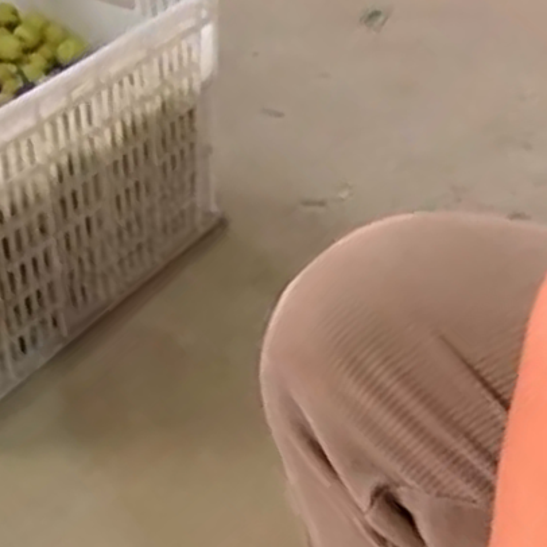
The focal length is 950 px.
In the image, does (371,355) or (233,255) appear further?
(233,255)

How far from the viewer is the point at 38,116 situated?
33.97 inches

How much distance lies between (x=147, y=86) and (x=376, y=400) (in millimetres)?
672

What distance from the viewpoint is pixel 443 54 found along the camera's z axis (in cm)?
188.8

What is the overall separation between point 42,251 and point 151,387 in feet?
0.592

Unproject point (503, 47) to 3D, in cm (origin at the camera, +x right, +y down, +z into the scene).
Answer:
(43.6, -43.1, 192.8)

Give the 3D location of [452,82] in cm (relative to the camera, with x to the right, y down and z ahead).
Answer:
(31.4, -33.8, 177.7)

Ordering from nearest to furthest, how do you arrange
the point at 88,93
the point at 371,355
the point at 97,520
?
1. the point at 371,355
2. the point at 97,520
3. the point at 88,93

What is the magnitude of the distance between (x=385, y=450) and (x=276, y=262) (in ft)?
2.667

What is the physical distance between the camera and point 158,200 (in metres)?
1.088

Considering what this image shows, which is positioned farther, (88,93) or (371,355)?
(88,93)

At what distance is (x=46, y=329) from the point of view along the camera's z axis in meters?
1.004

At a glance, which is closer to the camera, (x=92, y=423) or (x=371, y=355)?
(x=371, y=355)

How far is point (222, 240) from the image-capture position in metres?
1.200

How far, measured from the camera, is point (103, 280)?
1059 millimetres

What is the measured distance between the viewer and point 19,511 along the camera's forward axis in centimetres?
83.7

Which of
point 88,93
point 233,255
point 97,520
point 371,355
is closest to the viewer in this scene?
point 371,355

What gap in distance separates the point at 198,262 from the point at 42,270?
25.3 centimetres

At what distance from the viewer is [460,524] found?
39.6cm

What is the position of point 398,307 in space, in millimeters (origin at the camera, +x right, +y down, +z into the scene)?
(53, 15, 416)

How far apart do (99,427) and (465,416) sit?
1.943ft

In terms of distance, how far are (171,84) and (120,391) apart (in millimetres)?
334

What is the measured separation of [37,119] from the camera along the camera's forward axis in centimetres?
86.2
